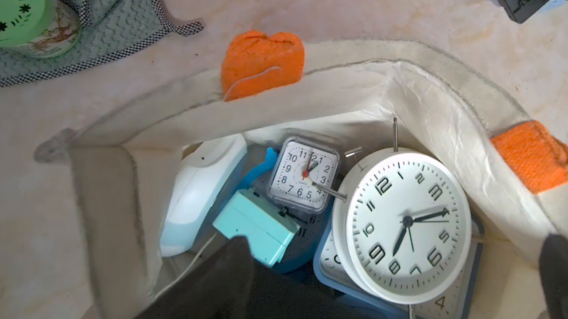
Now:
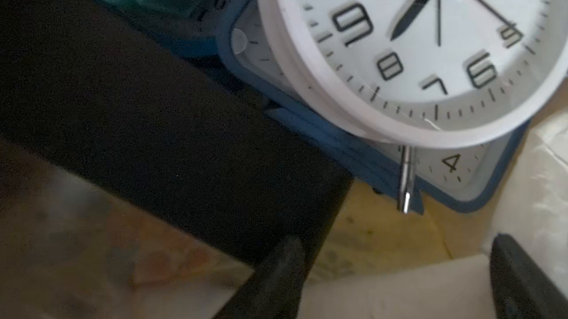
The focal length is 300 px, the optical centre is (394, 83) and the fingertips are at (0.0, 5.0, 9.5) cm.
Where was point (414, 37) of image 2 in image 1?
[402, 251]
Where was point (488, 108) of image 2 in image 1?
[441, 274]
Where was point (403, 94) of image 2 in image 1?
[402, 279]
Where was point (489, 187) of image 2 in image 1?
[464, 314]
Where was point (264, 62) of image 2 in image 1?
[334, 270]
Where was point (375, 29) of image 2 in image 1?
[386, 253]
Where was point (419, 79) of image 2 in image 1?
[408, 269]
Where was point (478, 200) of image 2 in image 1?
out of view
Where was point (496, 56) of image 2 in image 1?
[439, 248]
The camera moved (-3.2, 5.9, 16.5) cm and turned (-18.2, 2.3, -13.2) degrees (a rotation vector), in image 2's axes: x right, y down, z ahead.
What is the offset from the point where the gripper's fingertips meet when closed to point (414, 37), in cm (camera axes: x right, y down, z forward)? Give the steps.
Same point in image 1: (402, 251)
Lens distortion: small, but non-square pixels can throw off triangulation
Depth ≈ 9.8 cm
Right of the camera = (x - centre x) · depth / focal length = (414 - 394) · 9.8 / 300 = 0.7 cm
Down from the camera = (y - centre y) · depth / focal length = (37 - 83) · 9.8 / 300 = -1.5 cm
Offset = (right, down, depth) - fingertips = (0.7, -1.5, 9.8) - (0.0, 5.0, 9.5) = (0.7, -6.5, 0.3) cm
Would the fingertips close on that exact spot? no
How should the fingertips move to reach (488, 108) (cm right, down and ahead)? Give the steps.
Same point in image 1: (441, 274)
Lens distortion: small
With the camera's turn undone = (441, 274) rotated by (18.2, -2.3, 13.2) degrees = (395, 163)
Shift in x = 395 - 488 = -93 px
Pixels from centre = 395 - 394 = 1 px
Depth = (focal length · move right - pixels from centre · move ahead) / shift = (300 · (-3.2) - 1 · 16.5) / (-93) = (-960 - 16.5) / (-93) = -976.5 / (-93) = 10.5 cm
Right of the camera = (x - centre x) · depth / focal length = (488 - 394) · 10.5 / 300 = 3.3 cm
Down from the camera = (y - centre y) · depth / focal length = (108 - 83) · 10.5 / 300 = 0.9 cm
Offset = (right, down, depth) - fingertips = (3.3, 0.9, 10.5) - (0.0, 5.0, 9.5) = (3.3, -4.1, 1.0) cm
Would the fingertips close on that exact spot? no
